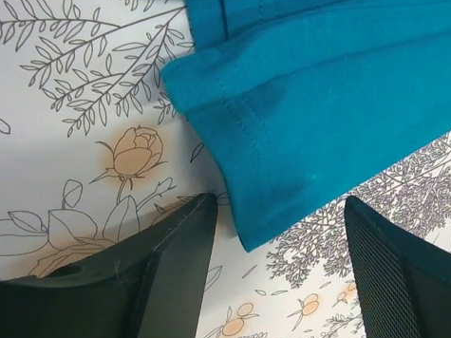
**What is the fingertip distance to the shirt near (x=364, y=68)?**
Estimated at 2.7 in.

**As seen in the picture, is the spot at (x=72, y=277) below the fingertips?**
Yes.

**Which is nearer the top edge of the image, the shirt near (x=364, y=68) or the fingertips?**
The shirt near (x=364, y=68) is closer to the top edge than the fingertips.

